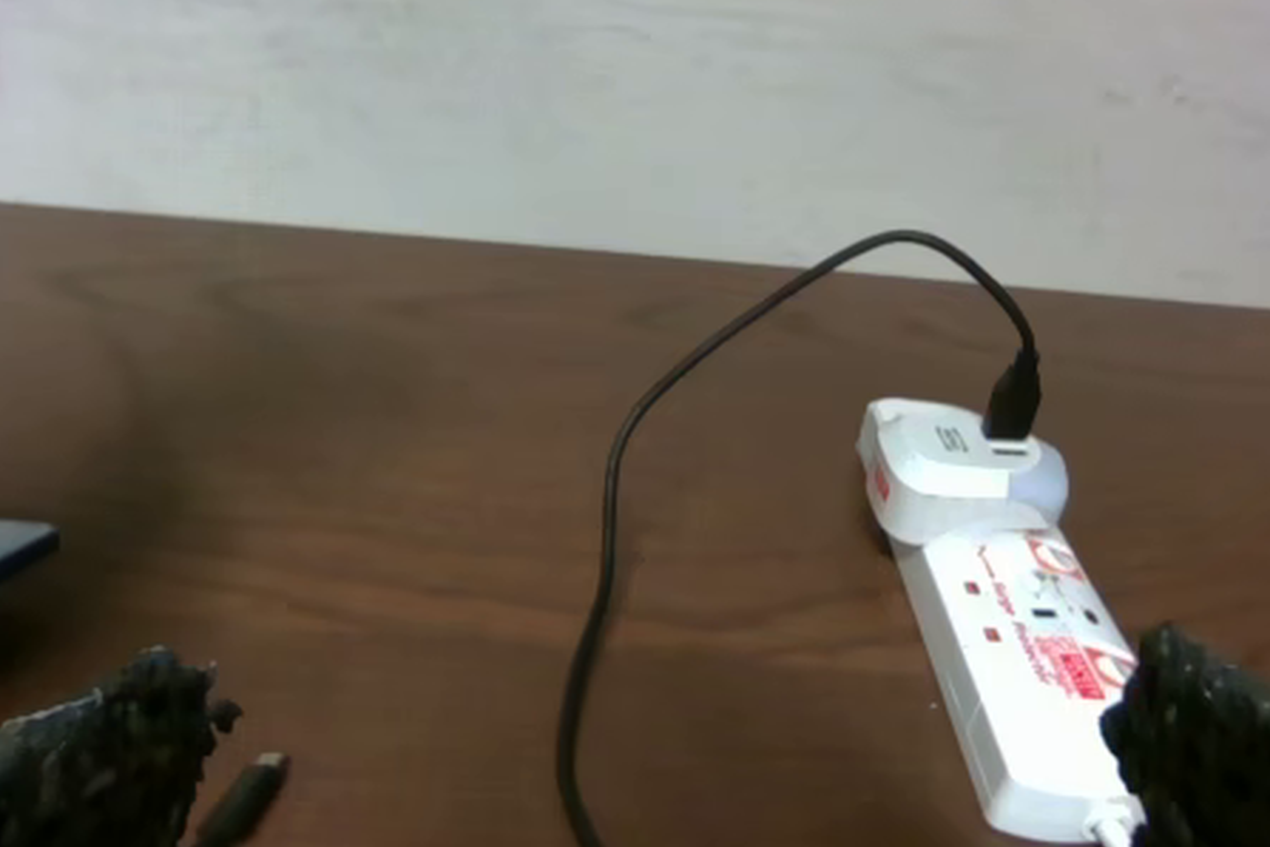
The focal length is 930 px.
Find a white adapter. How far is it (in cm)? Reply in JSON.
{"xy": [964, 490], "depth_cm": 34.3}
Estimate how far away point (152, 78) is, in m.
0.55
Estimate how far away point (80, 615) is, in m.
0.31
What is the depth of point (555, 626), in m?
0.32
